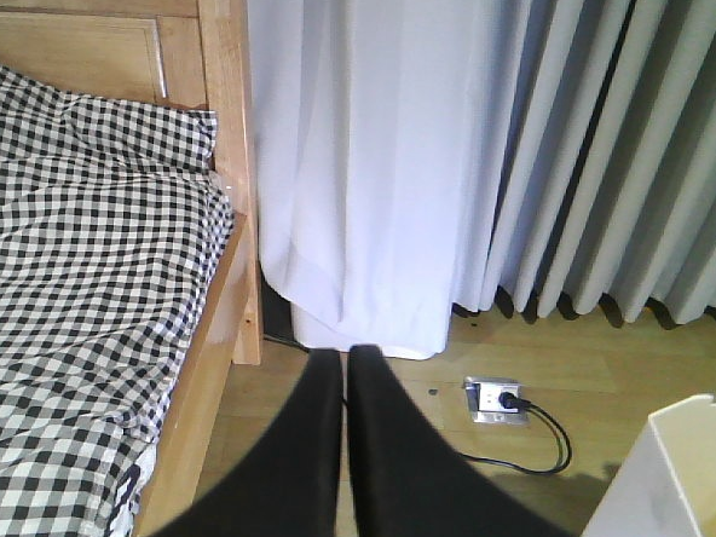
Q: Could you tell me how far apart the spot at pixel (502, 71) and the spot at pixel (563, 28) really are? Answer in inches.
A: The distance from the spot at pixel (502, 71) to the spot at pixel (563, 28) is 4.9 in.
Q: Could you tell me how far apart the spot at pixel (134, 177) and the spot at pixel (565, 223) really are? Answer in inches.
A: The distance from the spot at pixel (134, 177) to the spot at pixel (565, 223) is 36.4 in.
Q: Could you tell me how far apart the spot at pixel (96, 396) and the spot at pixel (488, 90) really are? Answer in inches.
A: The distance from the spot at pixel (96, 396) to the spot at pixel (488, 90) is 33.9 in.
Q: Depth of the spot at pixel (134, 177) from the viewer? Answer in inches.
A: From where the picture was taken, the spot at pixel (134, 177) is about 34.7 in away.
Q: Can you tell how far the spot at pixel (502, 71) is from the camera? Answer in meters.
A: The spot at pixel (502, 71) sits 1.127 m from the camera.
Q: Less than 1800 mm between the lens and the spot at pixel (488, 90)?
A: Yep
